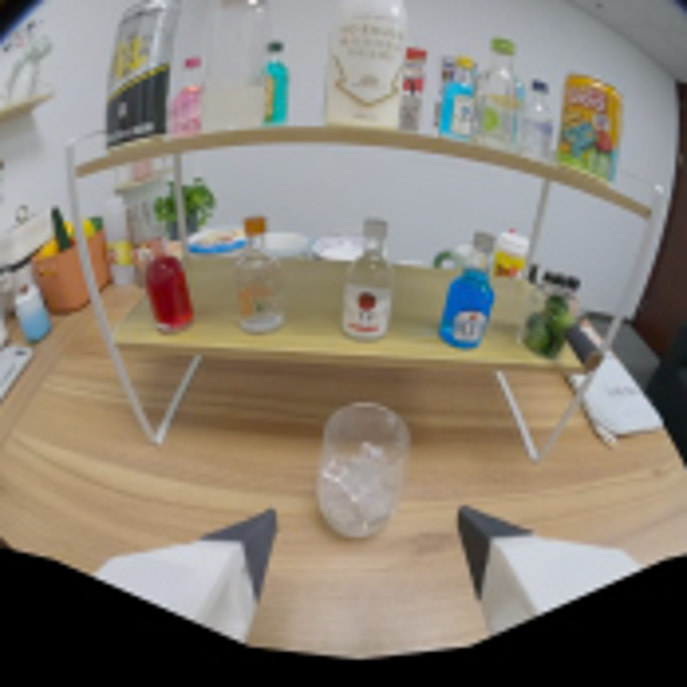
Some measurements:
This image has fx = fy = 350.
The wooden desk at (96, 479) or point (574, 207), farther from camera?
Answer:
point (574, 207)
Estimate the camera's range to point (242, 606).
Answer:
8.0 cm
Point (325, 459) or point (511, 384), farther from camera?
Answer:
point (511, 384)
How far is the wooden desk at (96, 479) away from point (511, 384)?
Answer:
59.8 cm
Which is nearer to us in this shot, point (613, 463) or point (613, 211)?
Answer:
point (613, 463)
